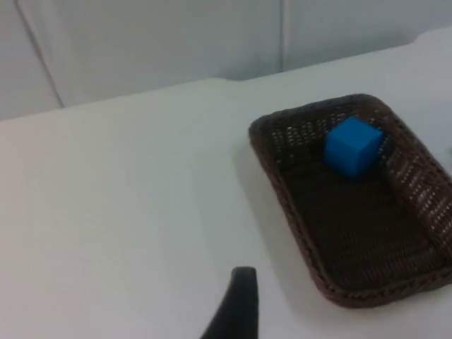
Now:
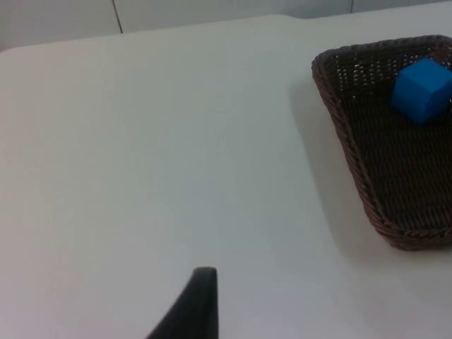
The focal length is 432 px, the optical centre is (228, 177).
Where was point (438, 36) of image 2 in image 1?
[360, 95]
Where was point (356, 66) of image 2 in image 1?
[289, 128]
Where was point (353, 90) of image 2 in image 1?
[289, 150]
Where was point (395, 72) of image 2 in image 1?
[326, 130]
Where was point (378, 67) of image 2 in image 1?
[310, 127]
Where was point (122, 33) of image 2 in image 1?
[62, 108]
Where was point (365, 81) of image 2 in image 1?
[300, 141]
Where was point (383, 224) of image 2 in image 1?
[328, 288]
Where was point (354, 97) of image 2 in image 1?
[291, 156]
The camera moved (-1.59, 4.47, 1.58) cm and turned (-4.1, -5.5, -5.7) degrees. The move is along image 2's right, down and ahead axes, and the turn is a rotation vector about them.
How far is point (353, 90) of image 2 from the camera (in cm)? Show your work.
Match in image 1: (289, 150)
Lens distortion: small
Corrected for the turn = (289, 150) rotated by (4.1, 5.5, 5.7) degrees = (337, 126)
Shift in y = 126 − 90 = 36 px
Pixels from centre = 126 − 177 = -51 px
Depth = (focal length × move down − pixels from centre × move ahead) / shift = (432 × 4.47 − (-51) × 1.58) / 36 = (1931.04 − (-80.58)) / 36 = 2011.62 / 36 = 55.9 cm
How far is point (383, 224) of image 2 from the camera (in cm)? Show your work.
Match in image 1: (328, 288)
Lens distortion: small
Corrected for the turn = (328, 288) rotated by (4.1, 5.5, 5.7) degrees = (360, 270)
Shift in y = 270 − 224 = 46 px
Pixels from centre = 270 − 177 = 93 px
Depth = (focal length × move down − pixels from centre × move ahead) / shift = (432 × 4.47 − 93 × 1.58) / 46 = (1931.04 − 146.94) / 46 = 1784.1 / 46 = 38.8 cm
